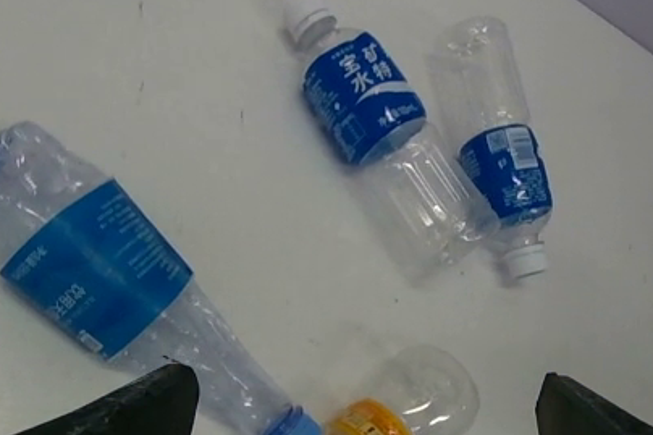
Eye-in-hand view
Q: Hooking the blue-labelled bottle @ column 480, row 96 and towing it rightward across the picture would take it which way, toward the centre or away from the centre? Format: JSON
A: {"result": "away from the centre"}
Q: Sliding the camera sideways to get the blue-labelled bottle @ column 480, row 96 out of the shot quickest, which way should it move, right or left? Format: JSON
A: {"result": "left"}
